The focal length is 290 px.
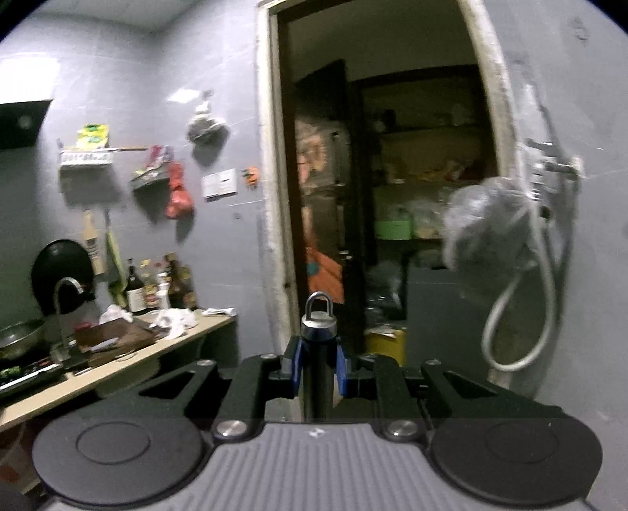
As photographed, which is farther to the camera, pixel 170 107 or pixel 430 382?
pixel 170 107

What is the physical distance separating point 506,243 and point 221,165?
95.9 centimetres

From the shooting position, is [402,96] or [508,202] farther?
[402,96]

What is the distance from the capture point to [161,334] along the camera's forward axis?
36.38 inches

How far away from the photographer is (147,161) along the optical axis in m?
1.161

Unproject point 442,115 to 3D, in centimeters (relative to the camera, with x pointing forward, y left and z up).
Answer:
(165.9, -84.0, 108.6)

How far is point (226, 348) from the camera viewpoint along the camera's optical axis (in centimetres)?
120.0

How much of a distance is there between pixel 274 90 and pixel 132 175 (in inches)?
32.28

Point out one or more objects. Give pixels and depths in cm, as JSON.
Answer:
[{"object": "metal-handled utensil", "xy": [319, 326], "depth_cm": 12.4}]

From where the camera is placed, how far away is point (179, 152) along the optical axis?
1101 mm

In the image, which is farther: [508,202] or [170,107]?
[170,107]

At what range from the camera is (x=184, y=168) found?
3.617 ft

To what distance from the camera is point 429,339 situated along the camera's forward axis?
3.760 feet

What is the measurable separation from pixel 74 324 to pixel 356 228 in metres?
1.547

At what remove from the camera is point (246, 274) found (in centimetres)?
104.7

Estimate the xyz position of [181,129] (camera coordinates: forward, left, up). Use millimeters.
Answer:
(1075, 613, 640)

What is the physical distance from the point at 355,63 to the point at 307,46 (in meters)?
0.404

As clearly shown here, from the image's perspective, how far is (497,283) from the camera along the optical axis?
543 millimetres
